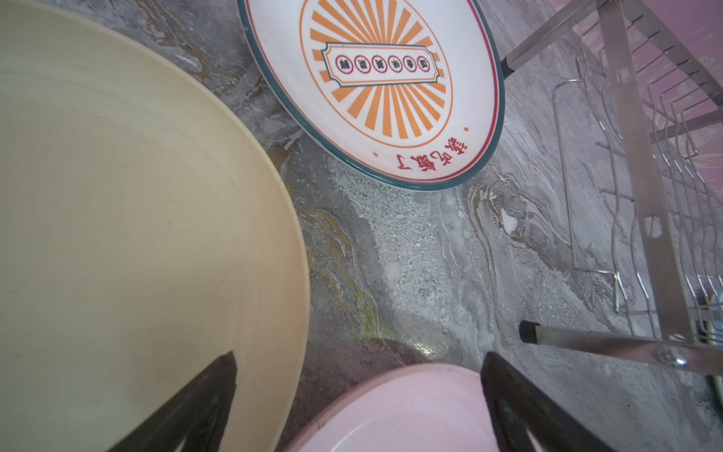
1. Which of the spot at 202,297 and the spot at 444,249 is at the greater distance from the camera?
The farther one is the spot at 444,249.
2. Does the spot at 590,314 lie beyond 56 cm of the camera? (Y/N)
N
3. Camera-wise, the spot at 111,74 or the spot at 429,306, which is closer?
It's the spot at 111,74.
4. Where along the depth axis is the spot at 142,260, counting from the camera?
Approximately 10.6 cm.
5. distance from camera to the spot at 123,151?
10.6 cm or so.
